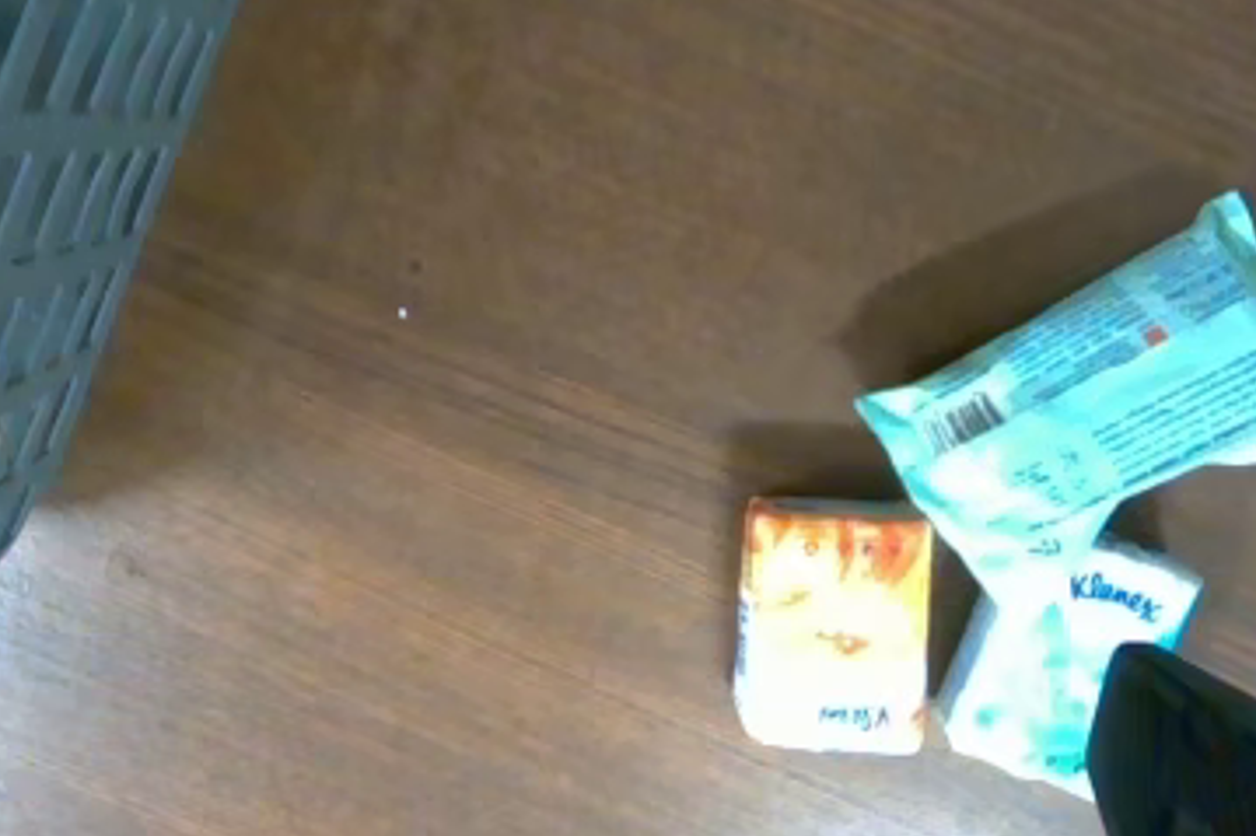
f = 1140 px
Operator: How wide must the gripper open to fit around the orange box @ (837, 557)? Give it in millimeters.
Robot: roughly 56 millimeters
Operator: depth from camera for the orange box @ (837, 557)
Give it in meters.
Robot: That's 0.343 meters.
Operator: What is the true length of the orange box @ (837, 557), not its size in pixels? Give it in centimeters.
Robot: It's about 7.8 centimeters long.
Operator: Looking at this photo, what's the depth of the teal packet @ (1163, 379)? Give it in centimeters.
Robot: The teal packet @ (1163, 379) sits about 32.0 centimeters away.
